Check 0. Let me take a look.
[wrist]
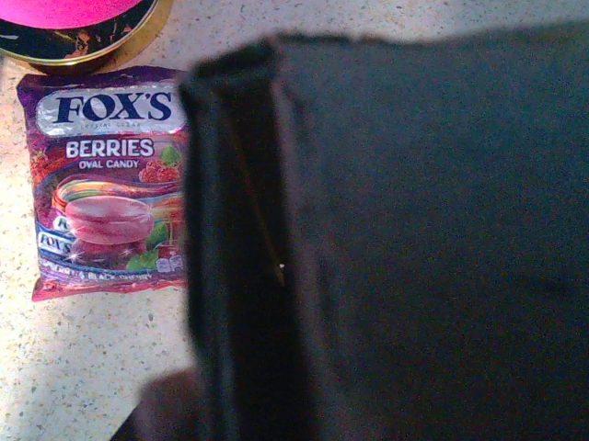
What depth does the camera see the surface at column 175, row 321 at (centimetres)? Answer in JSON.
{"result_cm": 26.3}

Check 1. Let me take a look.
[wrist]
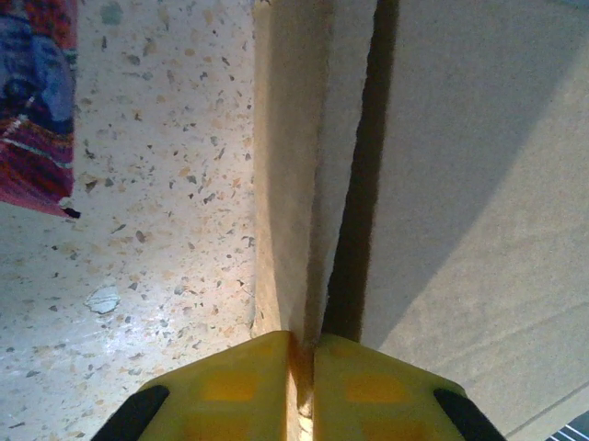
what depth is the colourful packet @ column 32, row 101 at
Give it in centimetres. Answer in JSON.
{"result_cm": 5.4}

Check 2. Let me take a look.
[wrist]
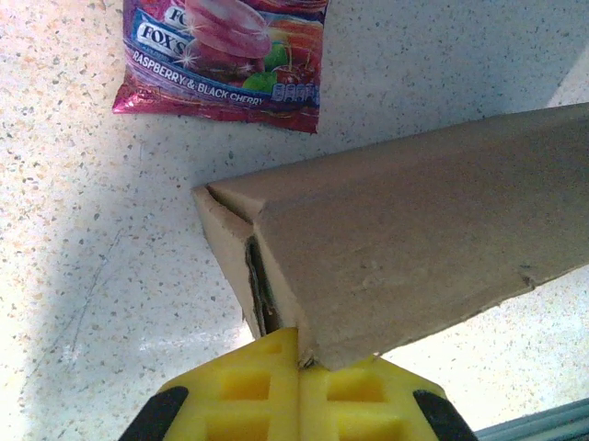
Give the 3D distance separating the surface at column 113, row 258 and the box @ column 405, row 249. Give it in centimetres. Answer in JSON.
{"result_cm": 20.5}

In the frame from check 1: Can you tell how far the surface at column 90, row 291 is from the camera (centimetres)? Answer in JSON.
{"result_cm": 9.5}

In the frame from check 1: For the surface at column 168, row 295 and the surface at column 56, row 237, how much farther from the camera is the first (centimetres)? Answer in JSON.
{"result_cm": 2.3}

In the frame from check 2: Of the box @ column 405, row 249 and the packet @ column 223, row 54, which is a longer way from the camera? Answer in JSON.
{"result": "packet"}

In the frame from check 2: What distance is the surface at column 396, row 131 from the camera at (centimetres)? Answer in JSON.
{"result_cm": 28.9}

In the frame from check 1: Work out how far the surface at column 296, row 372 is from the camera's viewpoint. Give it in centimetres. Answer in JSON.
{"result_cm": 9.0}

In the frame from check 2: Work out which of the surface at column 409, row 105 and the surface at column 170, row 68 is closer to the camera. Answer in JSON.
{"result": "surface at column 170, row 68"}

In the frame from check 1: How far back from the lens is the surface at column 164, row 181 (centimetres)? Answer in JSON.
{"result_cm": 9.8}

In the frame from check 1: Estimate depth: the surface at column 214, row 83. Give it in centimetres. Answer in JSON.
{"result_cm": 9.8}

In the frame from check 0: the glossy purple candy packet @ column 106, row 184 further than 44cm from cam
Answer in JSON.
{"result": false}

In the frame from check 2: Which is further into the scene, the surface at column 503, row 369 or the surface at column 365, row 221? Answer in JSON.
{"result": "surface at column 503, row 369"}

